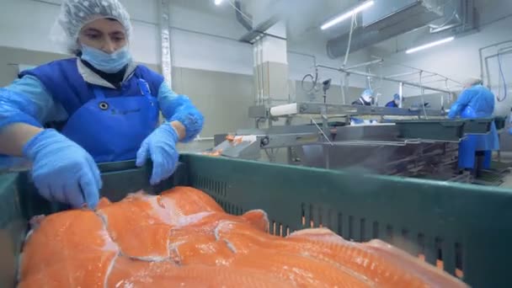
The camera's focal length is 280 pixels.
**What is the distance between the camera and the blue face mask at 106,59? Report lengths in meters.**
roughly 0.959m

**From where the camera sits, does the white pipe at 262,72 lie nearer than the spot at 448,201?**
no

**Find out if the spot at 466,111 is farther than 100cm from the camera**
yes

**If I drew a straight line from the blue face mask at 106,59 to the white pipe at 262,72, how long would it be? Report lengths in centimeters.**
roughly 230.4cm

